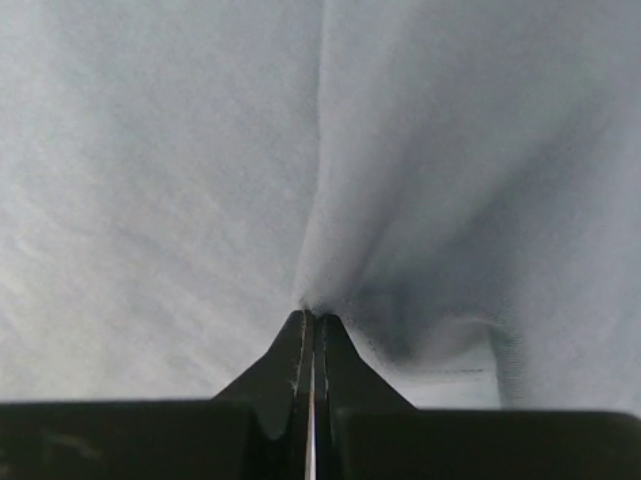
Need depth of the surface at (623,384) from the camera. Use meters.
0.149 meters from the camera.
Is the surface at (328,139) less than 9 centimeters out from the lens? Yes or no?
no
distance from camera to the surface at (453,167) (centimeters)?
The surface at (453,167) sits about 13.0 centimeters away.
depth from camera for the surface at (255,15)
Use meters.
It's 0.122 meters away.
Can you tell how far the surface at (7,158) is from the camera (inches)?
6.0 inches.
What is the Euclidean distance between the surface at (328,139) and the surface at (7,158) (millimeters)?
roughly 94 millimeters
